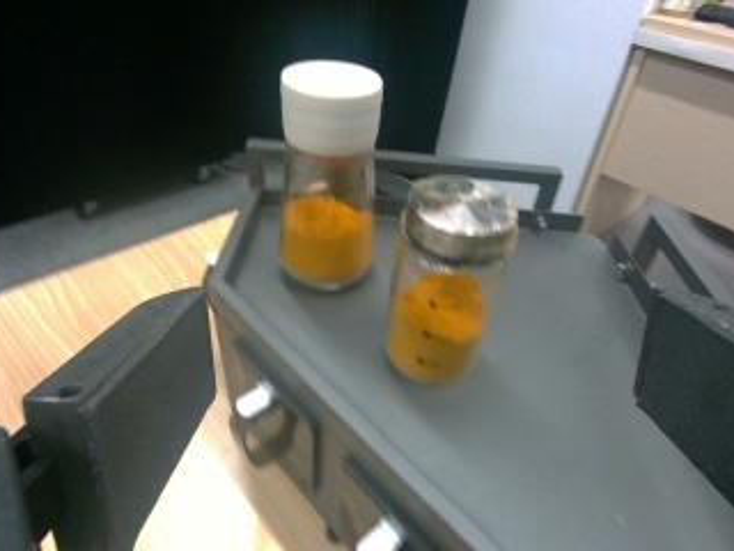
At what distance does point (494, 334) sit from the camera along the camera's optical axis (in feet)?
1.067

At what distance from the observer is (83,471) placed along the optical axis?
0.064 meters

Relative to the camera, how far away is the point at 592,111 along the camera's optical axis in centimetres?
159.1

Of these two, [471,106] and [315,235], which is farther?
[471,106]

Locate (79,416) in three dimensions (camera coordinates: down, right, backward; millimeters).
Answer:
(17, -35, -62)

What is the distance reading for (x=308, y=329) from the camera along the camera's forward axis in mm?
312

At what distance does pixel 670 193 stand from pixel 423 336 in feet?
5.108

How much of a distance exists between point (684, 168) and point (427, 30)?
951 mm

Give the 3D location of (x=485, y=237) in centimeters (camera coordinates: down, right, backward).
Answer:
(-1.8, 5.7, -23.8)

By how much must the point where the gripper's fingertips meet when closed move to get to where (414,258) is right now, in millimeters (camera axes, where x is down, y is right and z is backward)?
(-15, 12, -142)

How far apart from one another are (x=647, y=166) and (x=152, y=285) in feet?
5.043

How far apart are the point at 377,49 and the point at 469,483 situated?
171.7 centimetres

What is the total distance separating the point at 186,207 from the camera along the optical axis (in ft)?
5.621

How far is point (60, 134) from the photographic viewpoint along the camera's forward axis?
1.392 metres

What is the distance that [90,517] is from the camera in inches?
2.57

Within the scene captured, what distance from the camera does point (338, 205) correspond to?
0.307m

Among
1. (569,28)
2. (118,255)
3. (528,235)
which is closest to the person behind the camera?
(528,235)

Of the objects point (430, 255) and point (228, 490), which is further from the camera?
point (228, 490)

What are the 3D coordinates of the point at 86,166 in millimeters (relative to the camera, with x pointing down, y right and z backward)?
(-321, -824, -1481)

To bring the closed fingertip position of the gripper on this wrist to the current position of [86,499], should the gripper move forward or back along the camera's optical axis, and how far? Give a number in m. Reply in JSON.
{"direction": "back", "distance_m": 0.047}

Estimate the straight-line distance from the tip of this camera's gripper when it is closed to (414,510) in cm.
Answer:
14.9

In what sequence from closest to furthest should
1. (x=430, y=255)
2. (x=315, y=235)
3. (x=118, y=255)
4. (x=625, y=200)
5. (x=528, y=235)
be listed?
(x=430, y=255) → (x=315, y=235) → (x=528, y=235) → (x=118, y=255) → (x=625, y=200)

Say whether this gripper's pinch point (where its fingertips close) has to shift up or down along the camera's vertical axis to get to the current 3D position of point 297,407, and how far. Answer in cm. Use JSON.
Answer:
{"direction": "down", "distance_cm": 6.6}

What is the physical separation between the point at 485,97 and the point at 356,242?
5.631 feet

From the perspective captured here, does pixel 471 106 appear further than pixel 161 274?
Yes

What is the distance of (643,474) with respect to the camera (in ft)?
0.829

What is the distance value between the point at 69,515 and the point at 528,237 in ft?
1.333
